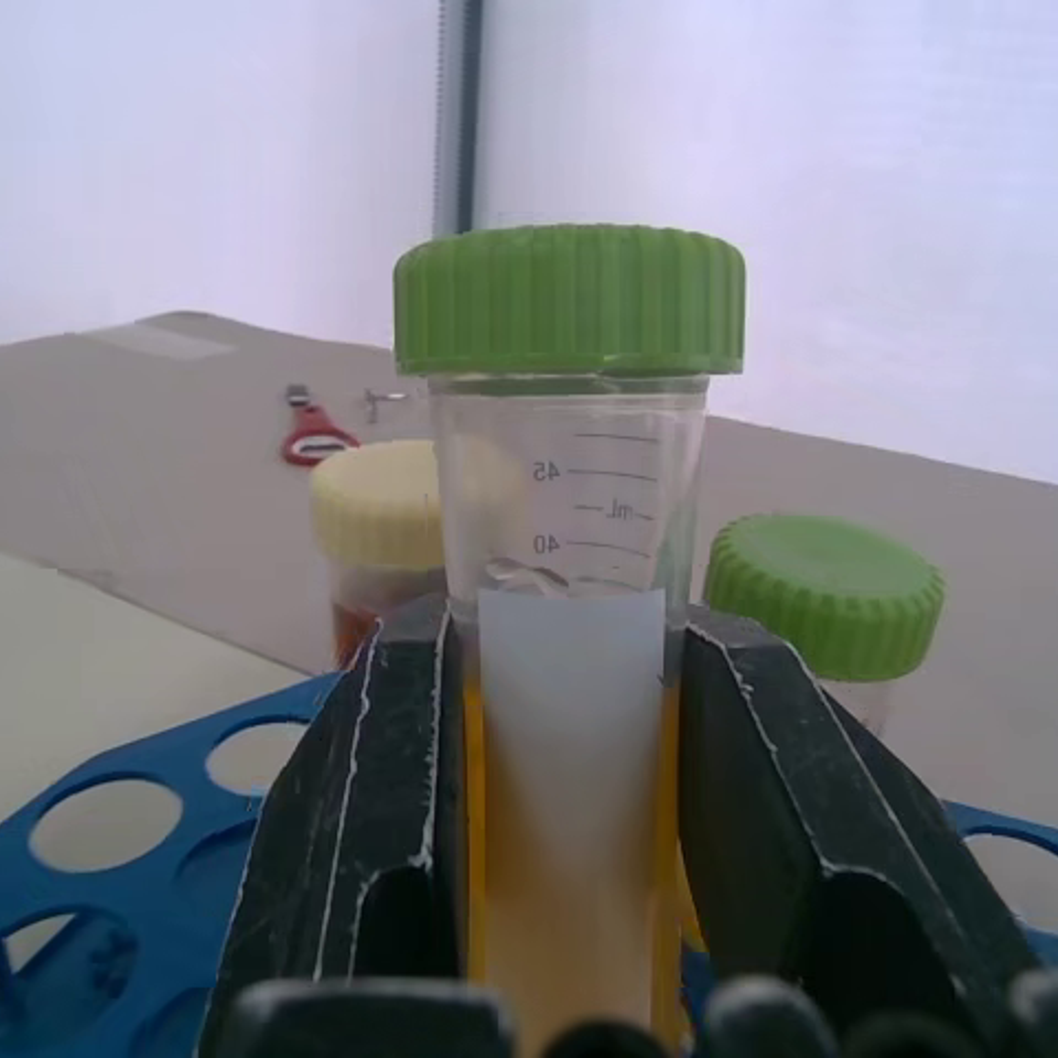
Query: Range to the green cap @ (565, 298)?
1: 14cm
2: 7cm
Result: 2
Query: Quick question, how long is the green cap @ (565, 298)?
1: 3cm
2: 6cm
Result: 1
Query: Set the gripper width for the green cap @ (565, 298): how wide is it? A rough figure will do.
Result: 1cm
